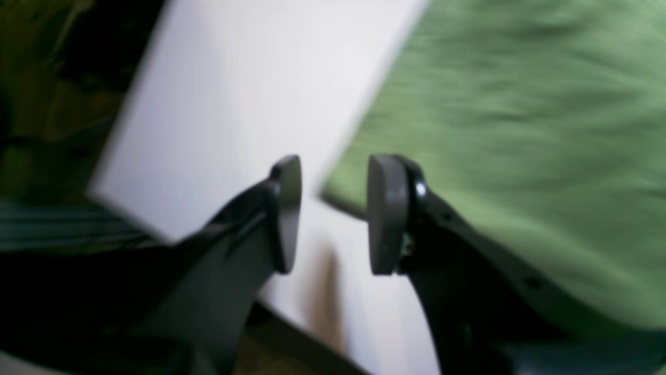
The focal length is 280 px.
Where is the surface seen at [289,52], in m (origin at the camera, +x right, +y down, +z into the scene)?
(-0.036, -0.100, 0.204)

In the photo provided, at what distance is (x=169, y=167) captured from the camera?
0.221 meters

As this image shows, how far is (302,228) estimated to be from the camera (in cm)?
18.9

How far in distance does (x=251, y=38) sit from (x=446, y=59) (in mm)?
143

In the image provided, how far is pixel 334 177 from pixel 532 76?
13.6 centimetres

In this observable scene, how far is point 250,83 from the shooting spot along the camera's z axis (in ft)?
0.689

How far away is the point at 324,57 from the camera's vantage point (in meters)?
0.197

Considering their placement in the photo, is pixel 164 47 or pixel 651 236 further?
pixel 164 47

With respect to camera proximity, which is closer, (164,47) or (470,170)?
(470,170)

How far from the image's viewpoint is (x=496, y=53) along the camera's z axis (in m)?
0.176

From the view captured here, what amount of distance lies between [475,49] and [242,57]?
0.537 ft

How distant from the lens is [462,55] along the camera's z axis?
17.8 cm

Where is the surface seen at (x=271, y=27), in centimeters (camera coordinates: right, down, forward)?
(-5.0, -12.2, 21.1)

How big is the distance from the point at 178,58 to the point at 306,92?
0.396 ft

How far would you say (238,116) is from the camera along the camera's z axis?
210 mm

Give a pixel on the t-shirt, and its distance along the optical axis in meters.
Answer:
[520,130], 0.168 meters

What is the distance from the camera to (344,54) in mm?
193
